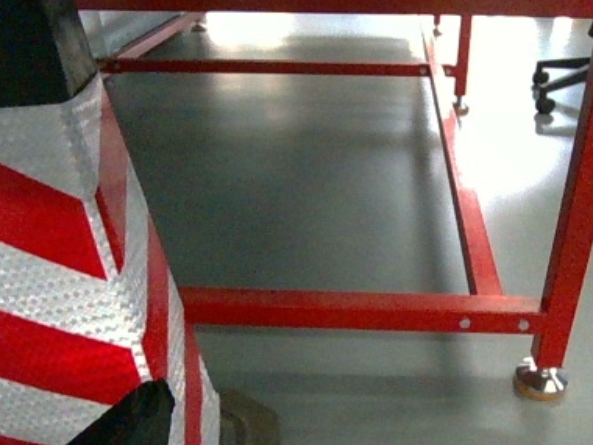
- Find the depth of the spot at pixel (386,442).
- 83.1 cm.
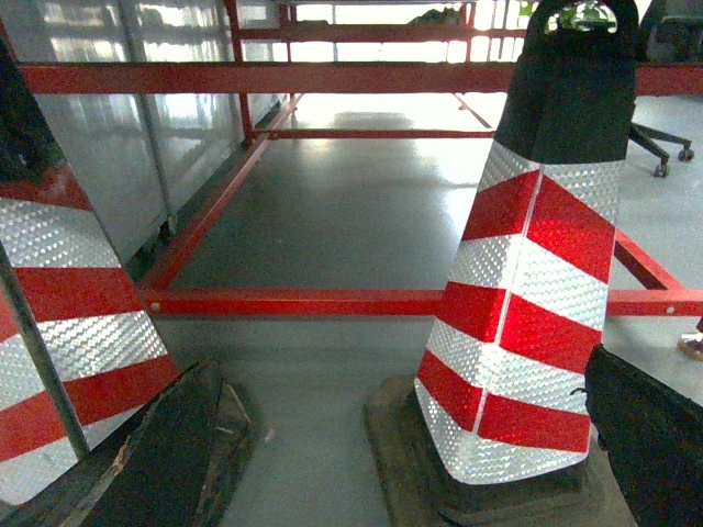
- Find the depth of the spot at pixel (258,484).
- 69.2 cm.
